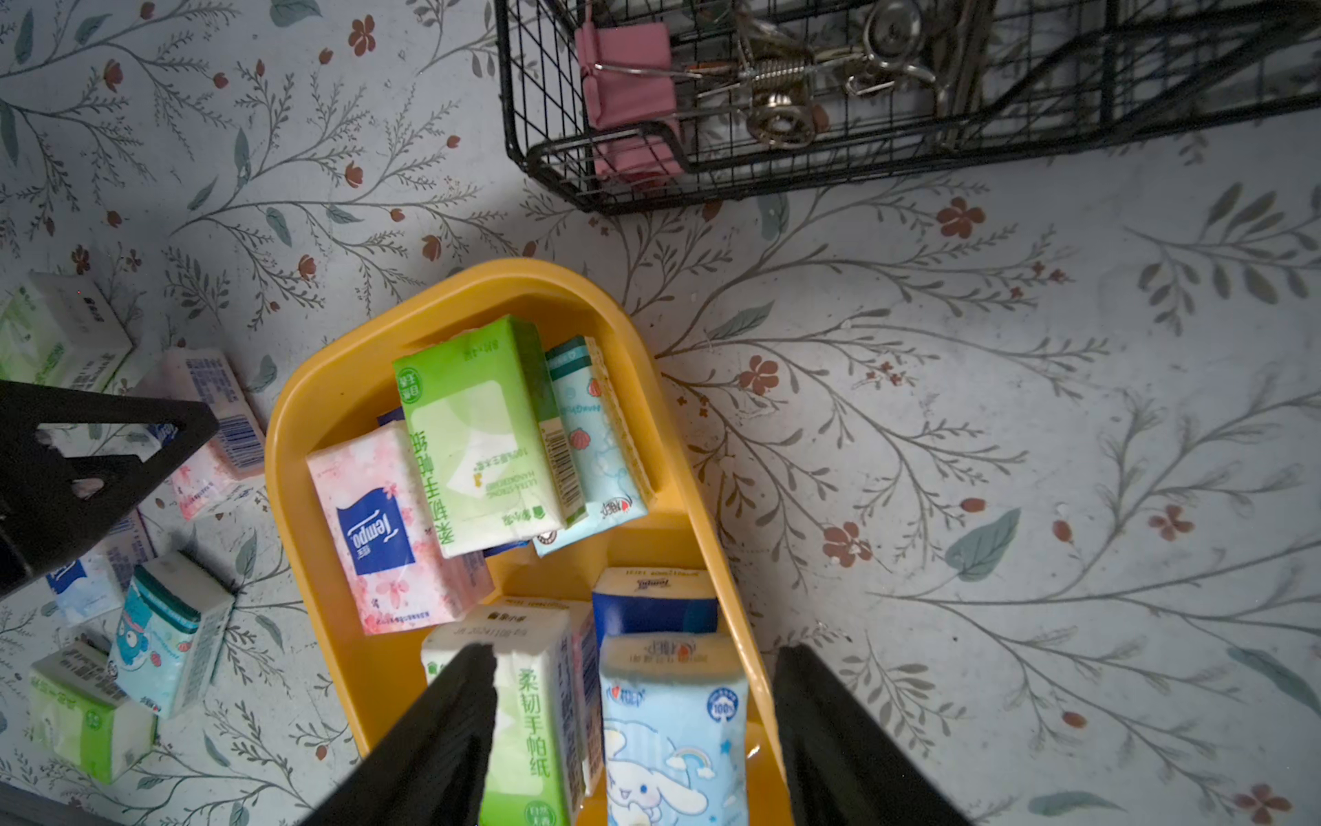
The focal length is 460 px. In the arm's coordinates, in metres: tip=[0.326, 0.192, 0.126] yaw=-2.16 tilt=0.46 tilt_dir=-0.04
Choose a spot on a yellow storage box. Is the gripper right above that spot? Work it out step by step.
Yellow storage box: at (286, 442)
Going straight down, the gripper lands at: (708, 501)
Error right in the picture ~ -0.165 m
Error up in the picture ~ 0.028 m
Picture right, in the arm's axes = (cos(yaw), sin(yaw)) = (cos(-2.16), sin(-2.16)) = (-0.556, -0.831)
Picture up, in the arm's axes = (-sin(yaw), cos(yaw)) = (0.831, -0.556)
Move = error right * picture right + error up * picture up = -0.165 * (-0.556, -0.831) + 0.028 * (0.831, -0.556) = (0.115, 0.122) m
New position = tip + move = (0.326, 0.192) + (0.115, 0.122) = (0.441, 0.314) m
Distance to move = sqrt(0.115**2 + 0.122**2) = 0.168 m
Lined up (within 0.02 m)? 0.168 >= 0.02, so no
